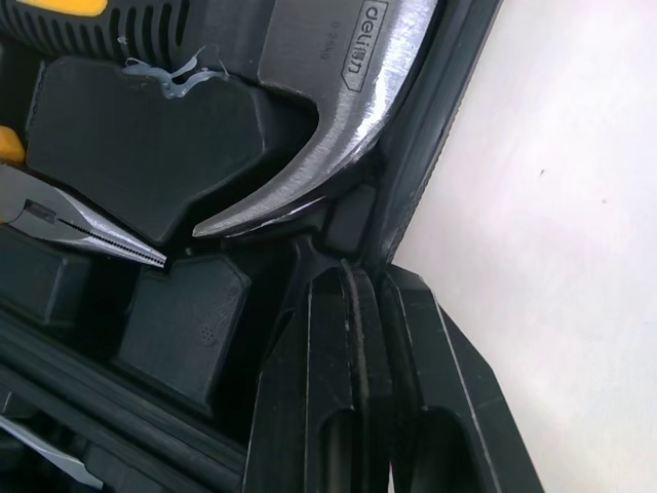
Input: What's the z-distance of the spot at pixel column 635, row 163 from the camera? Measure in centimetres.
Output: I'd say 9.4 centimetres.
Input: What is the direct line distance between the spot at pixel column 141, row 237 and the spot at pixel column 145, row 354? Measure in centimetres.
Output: Looks like 3.0 centimetres.
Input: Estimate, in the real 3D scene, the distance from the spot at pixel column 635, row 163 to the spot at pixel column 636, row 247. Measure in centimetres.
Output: 2.0 centimetres or so.
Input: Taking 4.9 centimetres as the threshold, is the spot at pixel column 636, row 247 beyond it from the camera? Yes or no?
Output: yes
